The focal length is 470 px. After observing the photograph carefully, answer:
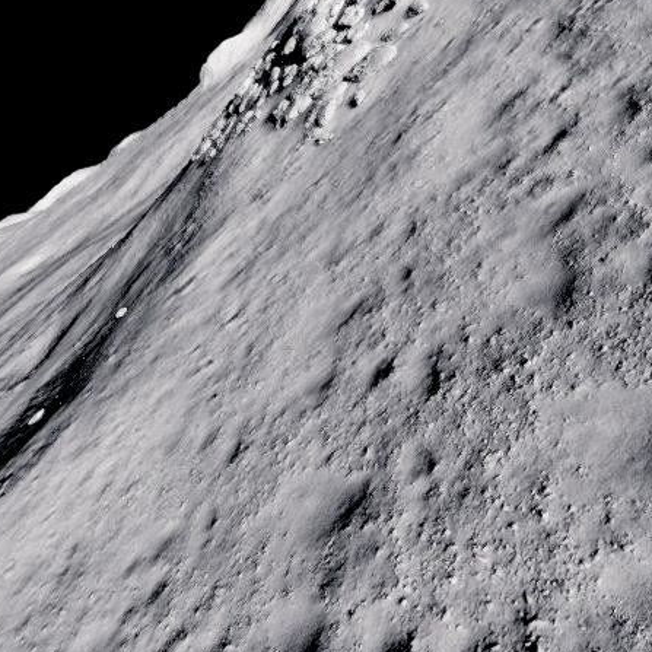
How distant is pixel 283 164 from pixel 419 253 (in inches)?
386

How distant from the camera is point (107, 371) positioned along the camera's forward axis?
15011mm

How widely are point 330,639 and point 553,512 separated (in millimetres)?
3053

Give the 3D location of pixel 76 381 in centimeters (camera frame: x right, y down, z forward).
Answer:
(-959, 215, 1738)

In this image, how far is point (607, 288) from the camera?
6.49m

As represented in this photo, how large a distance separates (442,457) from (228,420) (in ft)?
16.5

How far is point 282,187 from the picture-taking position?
1634 cm

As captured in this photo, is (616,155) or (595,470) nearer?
(595,470)

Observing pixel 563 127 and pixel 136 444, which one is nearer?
pixel 563 127

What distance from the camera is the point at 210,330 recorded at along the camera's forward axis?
12.8 meters

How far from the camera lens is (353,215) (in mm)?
12038

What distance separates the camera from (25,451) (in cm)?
1439

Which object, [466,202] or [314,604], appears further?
[466,202]

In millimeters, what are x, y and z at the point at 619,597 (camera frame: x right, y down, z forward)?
(2705, 2521, 4293)

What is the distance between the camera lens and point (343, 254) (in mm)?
11163

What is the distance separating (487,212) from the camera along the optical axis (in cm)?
899

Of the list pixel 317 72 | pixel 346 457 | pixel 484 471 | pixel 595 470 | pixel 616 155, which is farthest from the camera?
pixel 317 72

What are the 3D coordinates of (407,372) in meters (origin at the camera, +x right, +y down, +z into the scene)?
(1.31, 0.78, 7.62)

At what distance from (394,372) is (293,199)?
893cm

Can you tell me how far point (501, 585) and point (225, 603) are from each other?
408 cm

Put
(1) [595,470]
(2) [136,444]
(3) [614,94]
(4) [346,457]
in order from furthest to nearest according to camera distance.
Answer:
(2) [136,444]
(3) [614,94]
(4) [346,457]
(1) [595,470]

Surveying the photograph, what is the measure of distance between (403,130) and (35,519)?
45.9ft

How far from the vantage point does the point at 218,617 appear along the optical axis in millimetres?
6603
